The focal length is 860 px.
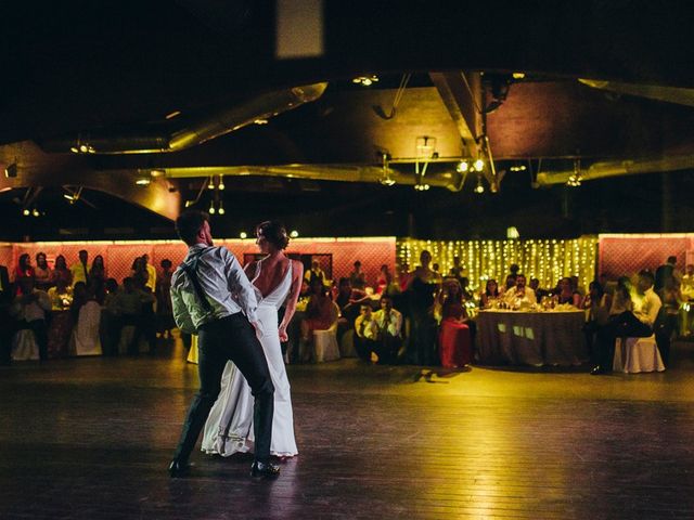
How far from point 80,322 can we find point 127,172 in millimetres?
3319

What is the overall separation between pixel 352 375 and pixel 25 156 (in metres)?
6.31

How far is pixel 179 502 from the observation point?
4.41m

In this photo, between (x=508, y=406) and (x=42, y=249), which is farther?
(x=42, y=249)

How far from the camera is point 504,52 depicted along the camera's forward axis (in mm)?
6891

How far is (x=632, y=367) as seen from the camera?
10109 millimetres

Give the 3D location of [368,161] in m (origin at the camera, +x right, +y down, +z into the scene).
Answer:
(0.30, -1.38, 12.05)

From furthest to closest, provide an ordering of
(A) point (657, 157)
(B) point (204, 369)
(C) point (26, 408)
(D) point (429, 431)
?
(A) point (657, 157)
(C) point (26, 408)
(D) point (429, 431)
(B) point (204, 369)

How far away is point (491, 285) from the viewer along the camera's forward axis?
13.6 meters

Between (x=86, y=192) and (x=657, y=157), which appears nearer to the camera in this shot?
(x=657, y=157)

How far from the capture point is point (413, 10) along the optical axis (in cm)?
711

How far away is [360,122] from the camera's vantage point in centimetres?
1190

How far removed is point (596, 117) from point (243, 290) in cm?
784

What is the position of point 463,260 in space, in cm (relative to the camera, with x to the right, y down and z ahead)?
(260, 1, 1911)

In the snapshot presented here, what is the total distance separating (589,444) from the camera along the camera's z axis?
5.84 meters

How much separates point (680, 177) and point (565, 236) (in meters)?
2.62

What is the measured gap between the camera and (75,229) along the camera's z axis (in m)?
20.1

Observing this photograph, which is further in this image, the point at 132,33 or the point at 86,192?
the point at 86,192

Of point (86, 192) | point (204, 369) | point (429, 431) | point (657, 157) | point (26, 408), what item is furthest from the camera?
point (86, 192)

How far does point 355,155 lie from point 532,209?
7.93m

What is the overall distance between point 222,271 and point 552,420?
10.8 ft

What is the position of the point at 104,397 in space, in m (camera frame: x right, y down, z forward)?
(-2.32, 1.31, 8.20)

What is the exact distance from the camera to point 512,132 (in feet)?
38.1
